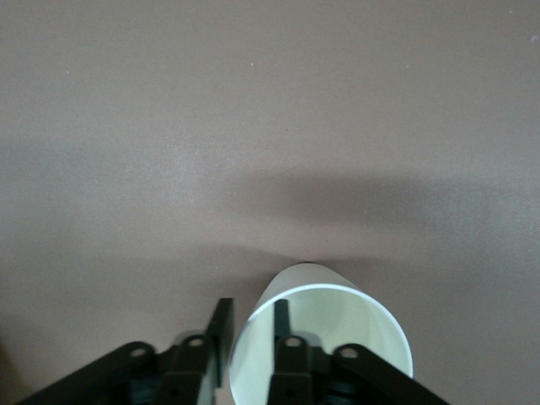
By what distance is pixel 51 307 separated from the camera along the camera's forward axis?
225mm

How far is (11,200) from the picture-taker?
0.726ft

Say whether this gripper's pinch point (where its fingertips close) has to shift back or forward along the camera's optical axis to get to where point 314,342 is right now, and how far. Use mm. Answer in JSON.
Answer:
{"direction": "back", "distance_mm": 33}

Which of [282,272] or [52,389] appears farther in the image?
[282,272]

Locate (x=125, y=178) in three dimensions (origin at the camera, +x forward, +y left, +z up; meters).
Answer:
(0.218, 0.099, 0.019)

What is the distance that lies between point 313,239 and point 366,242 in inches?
1.38

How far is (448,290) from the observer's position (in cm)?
21.5

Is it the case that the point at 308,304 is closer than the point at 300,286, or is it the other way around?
the point at 300,286

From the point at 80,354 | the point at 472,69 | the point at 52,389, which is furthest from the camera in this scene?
the point at 80,354

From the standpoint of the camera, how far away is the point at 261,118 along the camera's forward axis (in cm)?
21.2

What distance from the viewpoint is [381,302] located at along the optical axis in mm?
217

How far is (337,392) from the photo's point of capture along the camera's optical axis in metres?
0.11

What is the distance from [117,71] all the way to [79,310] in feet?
0.54

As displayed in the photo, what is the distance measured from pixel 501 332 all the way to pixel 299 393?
197 mm

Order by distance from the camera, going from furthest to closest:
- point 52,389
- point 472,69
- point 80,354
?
point 80,354 → point 472,69 → point 52,389

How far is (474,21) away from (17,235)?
1.091 ft

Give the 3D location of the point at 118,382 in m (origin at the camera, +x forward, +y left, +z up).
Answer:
(0.101, 0.048, -0.055)

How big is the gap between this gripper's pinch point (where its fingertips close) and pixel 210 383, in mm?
49

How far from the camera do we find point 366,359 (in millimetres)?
106

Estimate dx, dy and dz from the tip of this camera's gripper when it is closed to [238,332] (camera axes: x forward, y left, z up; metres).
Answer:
(0.058, 0.013, -0.023)

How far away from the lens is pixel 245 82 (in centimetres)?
21.1

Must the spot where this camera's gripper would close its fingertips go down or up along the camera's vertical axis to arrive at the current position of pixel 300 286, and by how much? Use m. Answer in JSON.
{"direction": "up", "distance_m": 0.028}

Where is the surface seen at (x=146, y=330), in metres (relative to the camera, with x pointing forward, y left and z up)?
(0.224, 0.087, -0.085)

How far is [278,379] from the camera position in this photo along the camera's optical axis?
9.1 cm

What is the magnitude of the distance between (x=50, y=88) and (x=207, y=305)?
7.04 inches

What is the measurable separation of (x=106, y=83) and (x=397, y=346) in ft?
0.75
